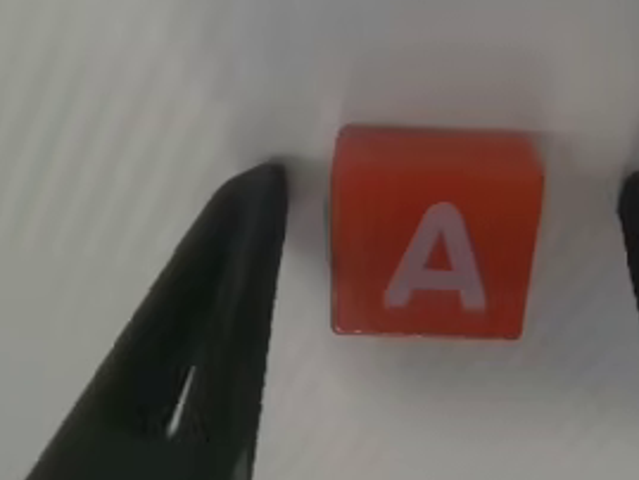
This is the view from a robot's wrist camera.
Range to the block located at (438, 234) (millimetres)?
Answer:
Depth: 108 millimetres.
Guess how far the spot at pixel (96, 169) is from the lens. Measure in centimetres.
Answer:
About 12.6 centimetres.
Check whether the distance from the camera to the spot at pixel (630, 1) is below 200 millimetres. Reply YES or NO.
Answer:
YES
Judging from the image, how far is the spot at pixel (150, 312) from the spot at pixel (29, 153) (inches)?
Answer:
Just about 1.6 inches.
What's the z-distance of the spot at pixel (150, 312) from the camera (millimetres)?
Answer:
Roughly 102 millimetres.
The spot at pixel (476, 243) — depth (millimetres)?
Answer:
It's 108 millimetres away.
